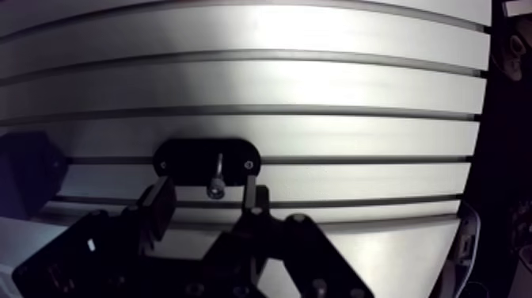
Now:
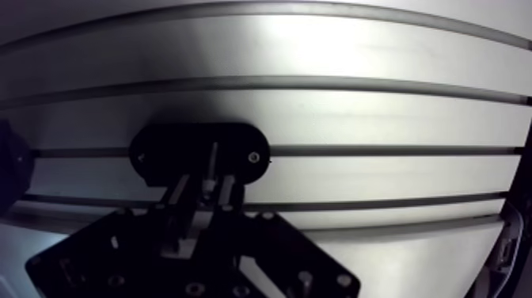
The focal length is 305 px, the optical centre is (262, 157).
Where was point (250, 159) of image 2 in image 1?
[246, 166]
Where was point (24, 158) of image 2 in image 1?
[59, 164]
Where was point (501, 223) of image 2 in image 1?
[457, 220]
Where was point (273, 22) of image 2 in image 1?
[262, 65]
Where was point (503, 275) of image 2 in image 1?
[466, 267]
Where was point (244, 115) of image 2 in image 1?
[241, 133]
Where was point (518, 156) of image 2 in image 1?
[469, 164]
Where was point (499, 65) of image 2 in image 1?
[449, 90]
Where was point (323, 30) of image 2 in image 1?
[303, 70]
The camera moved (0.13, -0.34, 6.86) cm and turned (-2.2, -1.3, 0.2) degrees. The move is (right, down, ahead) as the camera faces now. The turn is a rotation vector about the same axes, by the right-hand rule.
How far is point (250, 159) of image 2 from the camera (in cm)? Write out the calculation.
Same point in image 1: (246, 166)
Lens distortion: small
Corrected for the turn = (246, 166) rotated by (2.2, 1.3, -0.2) degrees = (253, 154)
Shift in y = 154 - 159 = -5 px, too small to triangulate
Depth by eye ≈ 20.8 cm
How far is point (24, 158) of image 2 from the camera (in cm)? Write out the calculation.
Same point in image 1: (59, 164)
Lens distortion: too large to triangulate
Depth by eye ≈ 21.4 cm
